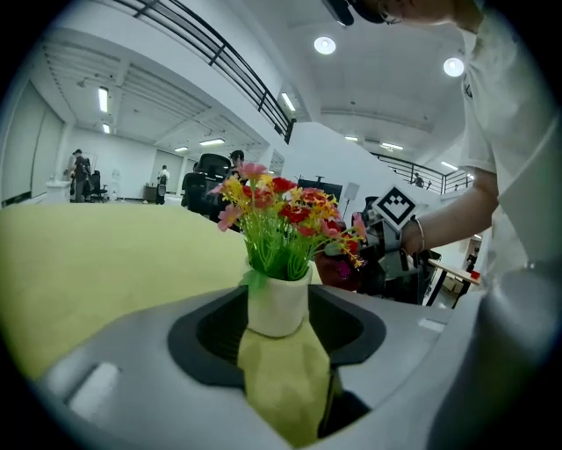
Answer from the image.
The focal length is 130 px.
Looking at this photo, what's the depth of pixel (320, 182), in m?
Maybe 3.376 m.
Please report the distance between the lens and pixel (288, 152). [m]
About 4.003 m.
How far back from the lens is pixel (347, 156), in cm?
About 331.4 cm from the camera.
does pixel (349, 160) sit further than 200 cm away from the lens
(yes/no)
Yes.
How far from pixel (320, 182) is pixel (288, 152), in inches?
They're about 61.8 in apart.
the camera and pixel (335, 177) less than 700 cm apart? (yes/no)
Yes.
